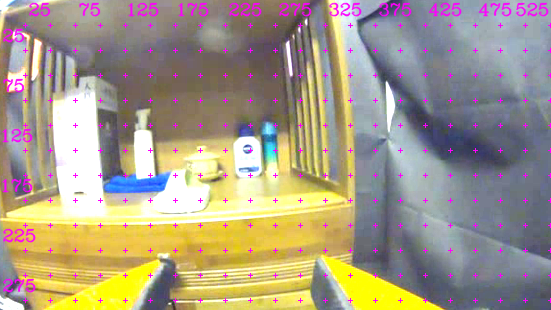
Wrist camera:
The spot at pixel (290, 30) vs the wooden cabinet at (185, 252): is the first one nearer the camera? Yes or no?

No.

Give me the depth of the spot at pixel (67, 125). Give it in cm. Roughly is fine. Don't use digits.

Fifty-three centimetres.

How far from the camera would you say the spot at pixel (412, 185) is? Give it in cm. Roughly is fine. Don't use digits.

Ninety-four centimetres.

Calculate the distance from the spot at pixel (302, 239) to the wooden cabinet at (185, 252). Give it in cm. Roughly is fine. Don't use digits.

Sixteen centimetres.

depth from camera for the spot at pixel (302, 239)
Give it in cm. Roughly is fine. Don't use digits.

Forty-two centimetres.

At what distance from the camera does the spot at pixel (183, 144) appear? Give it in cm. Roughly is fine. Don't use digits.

Seventy-four centimetres.

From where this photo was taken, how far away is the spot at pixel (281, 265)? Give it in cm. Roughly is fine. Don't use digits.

Forty-two centimetres.

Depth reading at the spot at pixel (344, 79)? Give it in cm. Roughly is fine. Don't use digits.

Forty-two centimetres.

